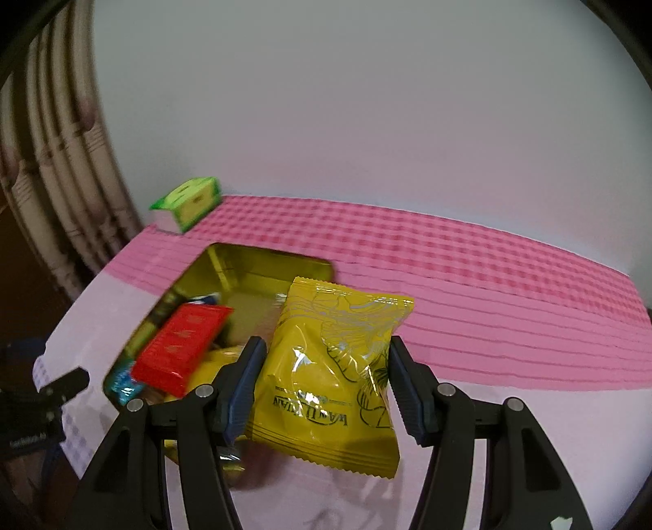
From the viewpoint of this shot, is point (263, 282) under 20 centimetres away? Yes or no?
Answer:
No
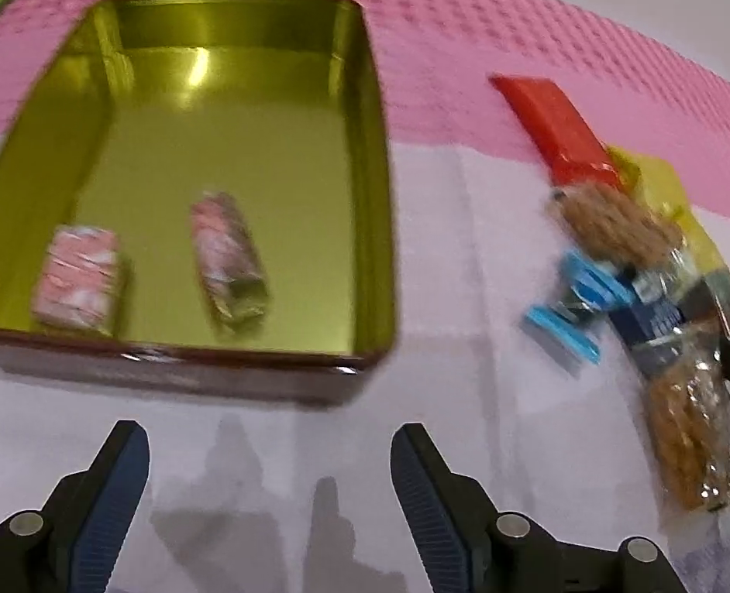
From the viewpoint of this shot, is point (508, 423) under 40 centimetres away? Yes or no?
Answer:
Yes
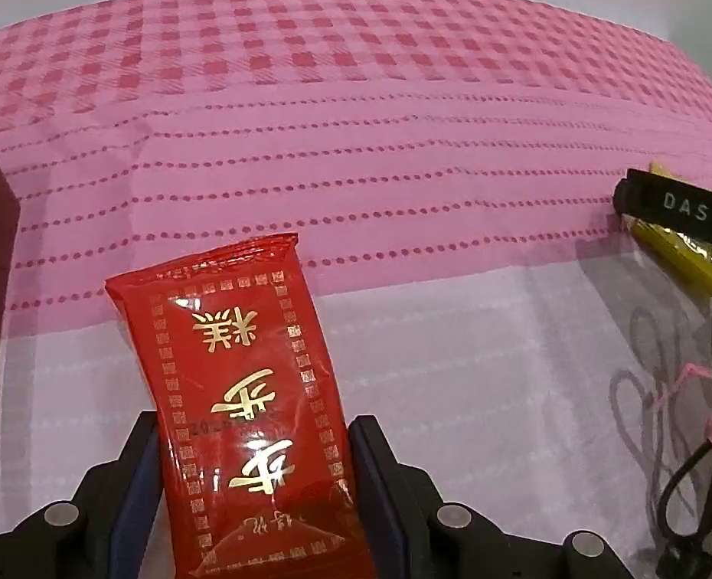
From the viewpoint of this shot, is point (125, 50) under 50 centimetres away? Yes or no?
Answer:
Yes
